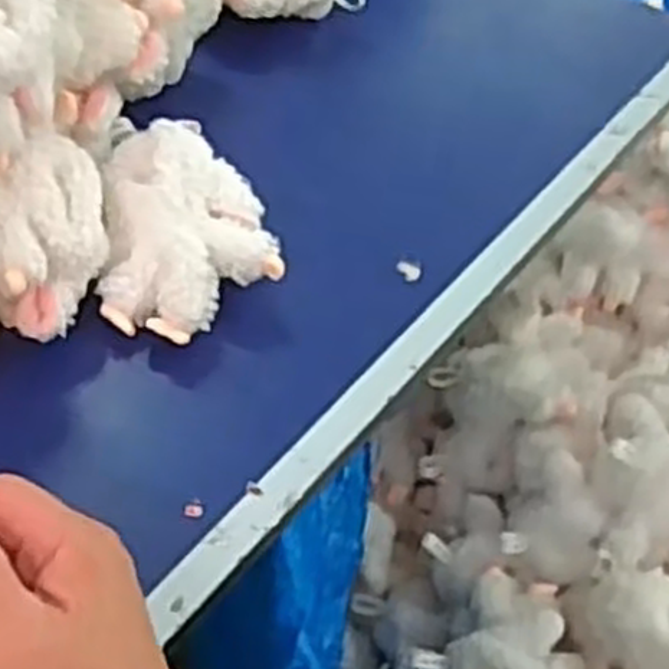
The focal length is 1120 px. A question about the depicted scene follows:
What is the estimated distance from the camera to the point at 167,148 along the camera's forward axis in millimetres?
586

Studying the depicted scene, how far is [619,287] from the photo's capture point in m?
0.98

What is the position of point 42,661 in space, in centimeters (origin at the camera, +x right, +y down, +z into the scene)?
(-9.9, 11.1, 37.5)

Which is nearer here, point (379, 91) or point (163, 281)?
point (163, 281)

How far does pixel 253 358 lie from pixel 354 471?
0.38 metres

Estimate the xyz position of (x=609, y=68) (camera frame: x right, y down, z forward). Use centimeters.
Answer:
(19.6, -19.4, 84.3)

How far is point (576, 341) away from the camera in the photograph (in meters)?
0.99

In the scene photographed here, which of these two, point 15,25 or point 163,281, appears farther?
point 163,281

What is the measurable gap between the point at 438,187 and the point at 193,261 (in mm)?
196

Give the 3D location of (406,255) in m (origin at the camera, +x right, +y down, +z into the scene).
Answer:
(0.039, -0.045, 0.641)

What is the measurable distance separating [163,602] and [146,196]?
212 mm

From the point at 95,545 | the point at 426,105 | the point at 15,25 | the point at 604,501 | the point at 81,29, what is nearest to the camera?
the point at 95,545

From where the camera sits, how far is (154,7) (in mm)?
593

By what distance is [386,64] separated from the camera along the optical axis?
0.80 m

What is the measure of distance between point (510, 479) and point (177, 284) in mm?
483

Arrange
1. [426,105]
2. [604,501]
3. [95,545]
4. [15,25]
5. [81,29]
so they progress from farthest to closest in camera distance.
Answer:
[604,501]
[426,105]
[81,29]
[15,25]
[95,545]

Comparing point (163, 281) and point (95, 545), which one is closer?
point (95, 545)

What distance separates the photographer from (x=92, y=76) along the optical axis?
57.8cm

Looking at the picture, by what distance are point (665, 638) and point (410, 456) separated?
0.954 feet

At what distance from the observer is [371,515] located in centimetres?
96.5

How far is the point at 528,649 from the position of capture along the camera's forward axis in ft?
2.59

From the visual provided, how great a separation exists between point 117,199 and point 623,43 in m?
0.47

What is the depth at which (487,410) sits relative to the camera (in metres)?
0.93
